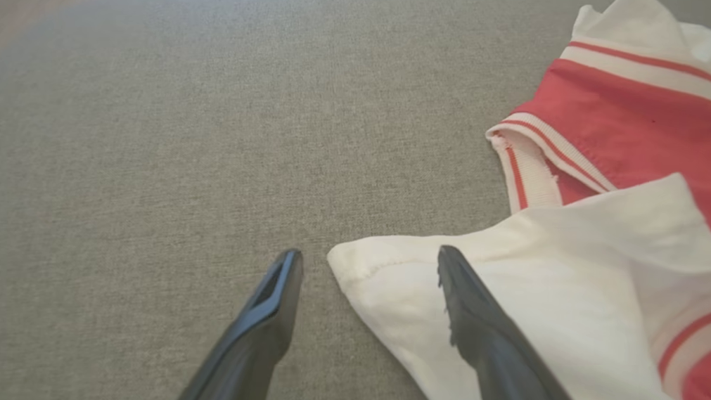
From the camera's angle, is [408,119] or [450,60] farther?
[450,60]

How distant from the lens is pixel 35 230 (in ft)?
0.503

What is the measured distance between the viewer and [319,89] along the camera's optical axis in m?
0.199

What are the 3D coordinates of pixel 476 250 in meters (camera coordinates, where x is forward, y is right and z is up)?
(0.133, 0.048, -0.020)

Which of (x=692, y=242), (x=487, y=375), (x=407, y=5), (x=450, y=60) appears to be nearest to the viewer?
(x=487, y=375)

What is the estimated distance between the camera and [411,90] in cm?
19.5

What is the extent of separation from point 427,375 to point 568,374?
41mm

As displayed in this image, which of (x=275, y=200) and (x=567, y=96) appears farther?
(x=567, y=96)

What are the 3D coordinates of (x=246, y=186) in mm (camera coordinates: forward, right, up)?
(160, -50, 6)

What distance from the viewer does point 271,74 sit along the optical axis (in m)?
0.209

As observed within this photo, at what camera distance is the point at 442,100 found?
18.9 centimetres

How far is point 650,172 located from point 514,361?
0.150m

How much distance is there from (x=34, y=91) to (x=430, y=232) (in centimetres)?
26.0

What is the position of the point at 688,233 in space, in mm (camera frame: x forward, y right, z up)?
(99, 104, -10)

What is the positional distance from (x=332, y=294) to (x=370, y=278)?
0.055 feet

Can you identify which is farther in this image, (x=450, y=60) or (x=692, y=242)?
(x=450, y=60)

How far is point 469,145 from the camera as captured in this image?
170mm

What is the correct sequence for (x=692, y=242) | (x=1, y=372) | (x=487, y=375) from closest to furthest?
(x=487, y=375), (x=692, y=242), (x=1, y=372)

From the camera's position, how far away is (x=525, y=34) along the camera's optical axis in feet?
0.753

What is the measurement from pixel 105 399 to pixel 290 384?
0.212 ft

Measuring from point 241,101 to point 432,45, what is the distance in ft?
0.402

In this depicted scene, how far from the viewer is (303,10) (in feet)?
0.862

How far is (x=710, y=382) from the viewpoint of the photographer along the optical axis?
9.4 cm
